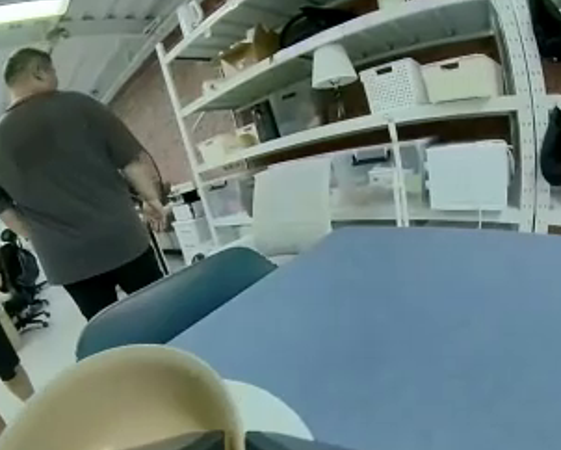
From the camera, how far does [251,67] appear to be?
4.885ft

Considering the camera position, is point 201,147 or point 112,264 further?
point 201,147

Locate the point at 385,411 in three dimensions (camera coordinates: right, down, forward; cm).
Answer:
(6.7, 10.8, 14.1)

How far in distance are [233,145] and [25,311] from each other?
10.054ft

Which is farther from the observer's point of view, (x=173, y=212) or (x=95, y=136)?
(x=173, y=212)

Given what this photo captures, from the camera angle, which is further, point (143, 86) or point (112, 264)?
point (143, 86)

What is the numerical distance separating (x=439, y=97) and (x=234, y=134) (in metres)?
1.233

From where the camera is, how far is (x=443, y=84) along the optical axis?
3.195 feet

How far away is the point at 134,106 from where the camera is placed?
339.6 cm

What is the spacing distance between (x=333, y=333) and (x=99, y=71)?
471.9 cm

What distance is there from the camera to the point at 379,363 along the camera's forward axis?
181 mm

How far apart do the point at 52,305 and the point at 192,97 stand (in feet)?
10.246

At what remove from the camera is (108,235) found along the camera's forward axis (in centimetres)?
95.7

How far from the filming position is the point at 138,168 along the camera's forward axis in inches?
41.62

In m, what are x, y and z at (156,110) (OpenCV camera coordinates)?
(-1.419, -1.419, 3.146)

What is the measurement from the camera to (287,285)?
325 mm

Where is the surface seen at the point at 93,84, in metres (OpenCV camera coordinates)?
(-2.744, -2.309, 3.695)

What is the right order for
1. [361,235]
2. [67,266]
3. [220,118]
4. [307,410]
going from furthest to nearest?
[220,118]
[67,266]
[361,235]
[307,410]

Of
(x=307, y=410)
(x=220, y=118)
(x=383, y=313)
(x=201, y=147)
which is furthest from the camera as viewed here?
(x=220, y=118)

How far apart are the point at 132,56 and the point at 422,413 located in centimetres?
390.4

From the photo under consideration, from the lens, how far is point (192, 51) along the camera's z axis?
182.8 centimetres

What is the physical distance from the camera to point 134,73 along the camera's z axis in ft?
10.418

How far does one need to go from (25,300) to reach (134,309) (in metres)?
3.292
